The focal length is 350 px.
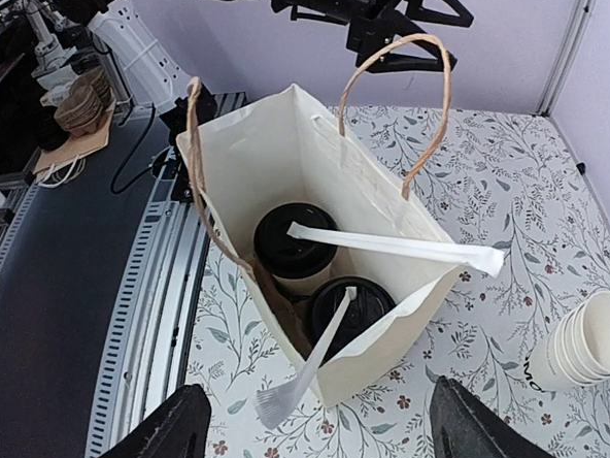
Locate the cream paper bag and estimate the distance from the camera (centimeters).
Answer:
(291, 148), 33.7 centimeters

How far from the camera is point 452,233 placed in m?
0.51

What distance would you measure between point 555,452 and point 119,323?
63.0cm

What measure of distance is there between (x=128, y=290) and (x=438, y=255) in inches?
18.17

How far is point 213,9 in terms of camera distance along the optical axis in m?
0.59

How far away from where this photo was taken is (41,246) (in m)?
0.55

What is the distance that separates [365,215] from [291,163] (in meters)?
0.10

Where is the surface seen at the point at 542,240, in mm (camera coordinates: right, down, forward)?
(385, 21, 481)

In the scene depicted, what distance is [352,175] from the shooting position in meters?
0.28

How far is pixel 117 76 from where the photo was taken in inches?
26.95

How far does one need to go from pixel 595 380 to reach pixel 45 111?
1114mm

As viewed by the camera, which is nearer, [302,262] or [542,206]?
[302,262]

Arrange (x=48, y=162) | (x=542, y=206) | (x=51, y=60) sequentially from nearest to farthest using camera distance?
(x=542, y=206) → (x=48, y=162) → (x=51, y=60)

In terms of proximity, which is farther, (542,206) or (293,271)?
(542,206)

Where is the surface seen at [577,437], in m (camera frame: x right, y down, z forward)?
(0.357, 0.279, 0.308)

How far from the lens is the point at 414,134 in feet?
2.08

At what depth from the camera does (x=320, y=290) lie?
33.1cm

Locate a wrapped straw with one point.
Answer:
(393, 248)

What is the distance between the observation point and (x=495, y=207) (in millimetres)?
524
